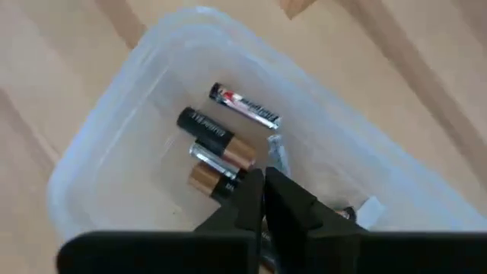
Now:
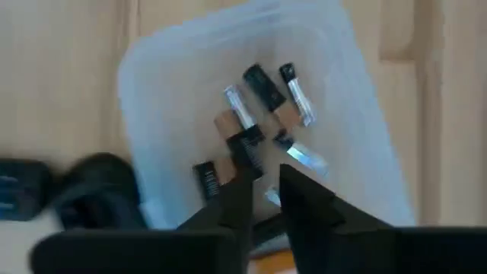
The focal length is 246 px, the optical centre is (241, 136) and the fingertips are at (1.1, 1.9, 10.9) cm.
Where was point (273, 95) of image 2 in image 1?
[218, 132]
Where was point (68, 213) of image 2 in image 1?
out of view
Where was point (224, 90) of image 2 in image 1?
[190, 150]
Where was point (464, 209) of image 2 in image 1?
out of view
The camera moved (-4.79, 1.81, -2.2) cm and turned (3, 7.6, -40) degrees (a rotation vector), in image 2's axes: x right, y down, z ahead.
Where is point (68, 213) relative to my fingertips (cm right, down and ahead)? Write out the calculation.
In image 1: out of view, so can't triangulate
Depth ≈ 15.6 cm
Right of the camera = (x - centre x) * depth / focal length = (68 - 241) * 15.6 / 246 = -11.0 cm
Down from the camera = (y - centre y) * depth / focal length = (213 - 136) * 15.6 / 246 = 4.9 cm
Offset = (right, down, depth) - fingertips = (-11.0, 4.9, 15.6) - (1.1, 1.9, 10.9) = (-12.1, 3.0, 4.7) cm
If I closed now, would that point be between the fingertips? no
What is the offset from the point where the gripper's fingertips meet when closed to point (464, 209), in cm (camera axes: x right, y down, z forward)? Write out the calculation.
In image 1: out of view, so can't triangulate
Depth ≈ 17.1 cm
Right of the camera ≈ 15.7 cm
Down from the camera ≈ 5.1 cm
Offset = (right, down, depth) - fingertips = (15.7, 5.1, 17.1) - (1.1, 1.9, 10.9) = (14.6, 3.2, 6.2) cm
If I closed now, would that point be between the fingertips? no
